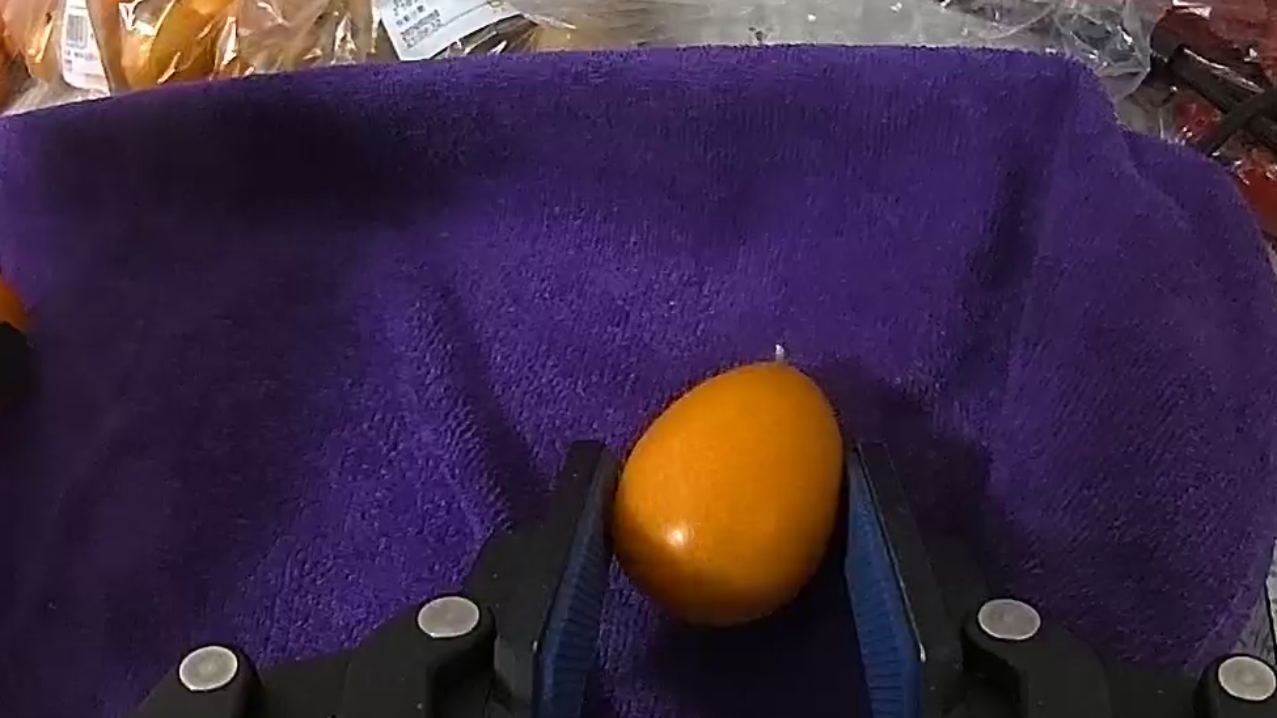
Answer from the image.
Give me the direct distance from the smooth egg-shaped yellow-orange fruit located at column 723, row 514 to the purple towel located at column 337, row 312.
102mm
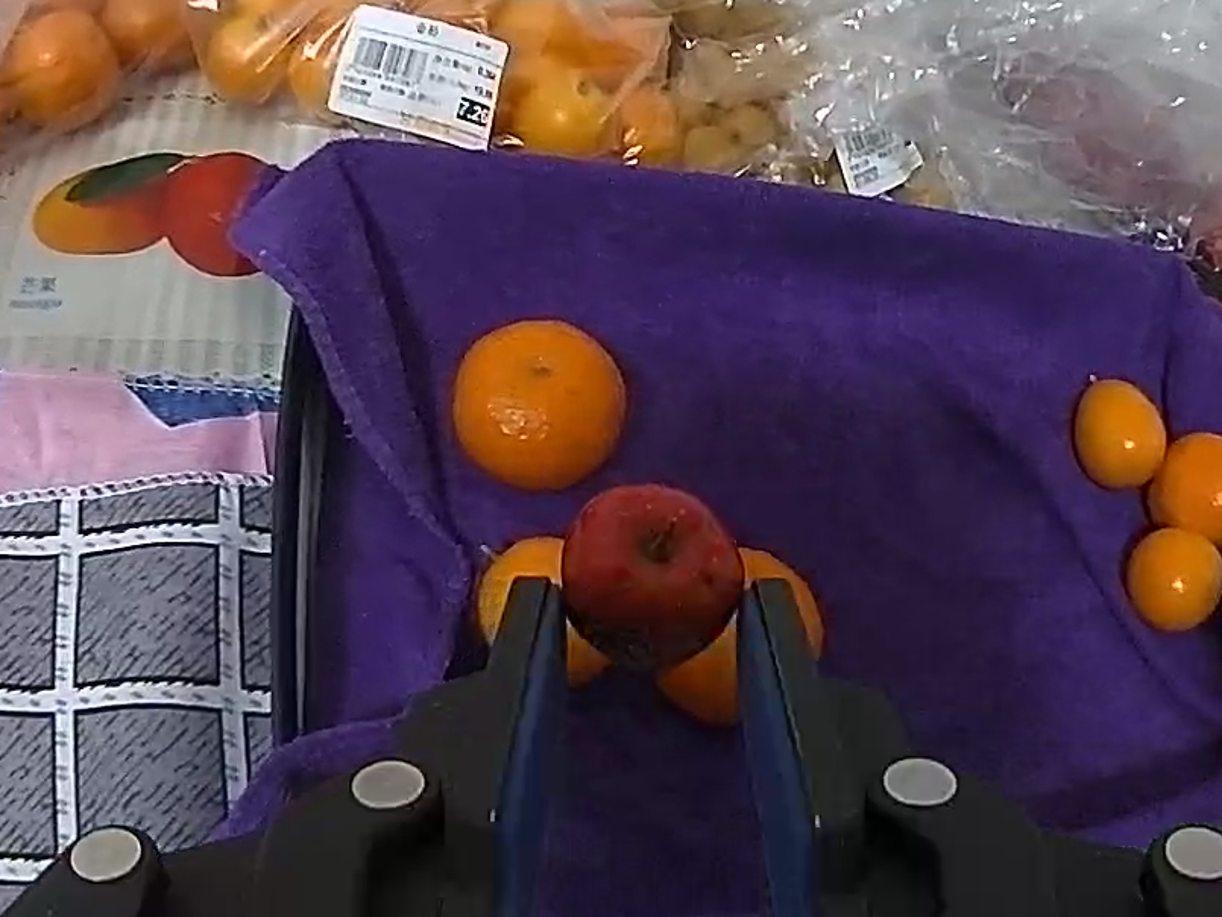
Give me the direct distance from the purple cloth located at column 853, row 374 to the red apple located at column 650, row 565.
184mm
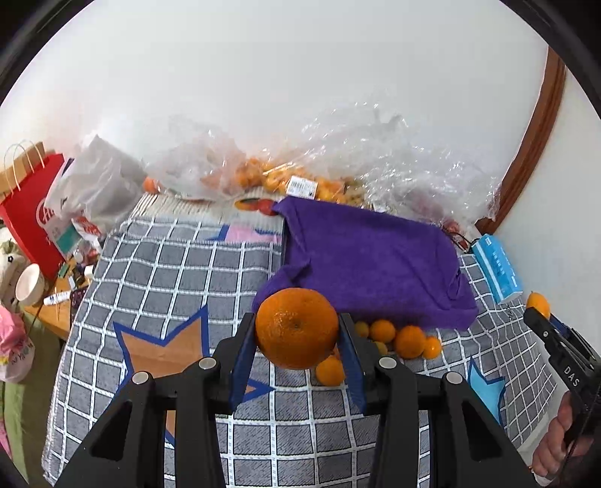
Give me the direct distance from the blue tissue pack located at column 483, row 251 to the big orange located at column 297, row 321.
520mm
